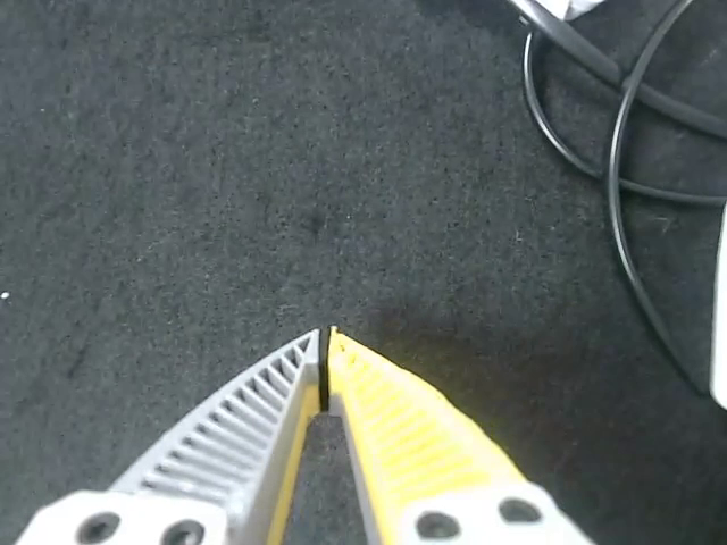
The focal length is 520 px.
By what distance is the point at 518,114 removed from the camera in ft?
0.470

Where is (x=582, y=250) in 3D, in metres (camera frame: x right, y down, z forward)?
(0.060, -0.004, 0.135)

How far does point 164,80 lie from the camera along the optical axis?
165 mm

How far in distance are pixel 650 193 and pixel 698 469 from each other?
0.068m

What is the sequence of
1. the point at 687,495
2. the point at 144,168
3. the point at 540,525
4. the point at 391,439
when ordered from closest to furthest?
the point at 540,525 → the point at 391,439 → the point at 687,495 → the point at 144,168

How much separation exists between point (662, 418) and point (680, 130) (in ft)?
0.242

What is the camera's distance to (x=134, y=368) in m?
0.152

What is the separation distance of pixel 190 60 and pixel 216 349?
91 millimetres

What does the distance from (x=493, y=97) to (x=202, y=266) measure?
0.097 meters

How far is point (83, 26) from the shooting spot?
17.4 cm

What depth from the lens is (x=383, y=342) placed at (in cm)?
14.0

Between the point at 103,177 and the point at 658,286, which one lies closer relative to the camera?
the point at 658,286

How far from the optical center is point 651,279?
0.131m

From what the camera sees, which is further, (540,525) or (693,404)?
(693,404)

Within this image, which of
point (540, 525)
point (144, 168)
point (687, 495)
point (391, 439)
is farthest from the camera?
point (144, 168)

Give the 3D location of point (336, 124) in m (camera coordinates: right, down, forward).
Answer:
(-0.004, -0.042, 0.152)

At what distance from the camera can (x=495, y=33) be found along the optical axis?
14.8cm

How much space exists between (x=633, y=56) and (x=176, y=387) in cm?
15.6

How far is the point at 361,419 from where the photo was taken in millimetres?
97

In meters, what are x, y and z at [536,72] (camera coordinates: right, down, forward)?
(0.052, -0.054, 0.144)

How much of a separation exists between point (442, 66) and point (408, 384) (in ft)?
0.309

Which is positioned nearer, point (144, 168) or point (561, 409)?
point (561, 409)

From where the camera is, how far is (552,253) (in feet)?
0.446
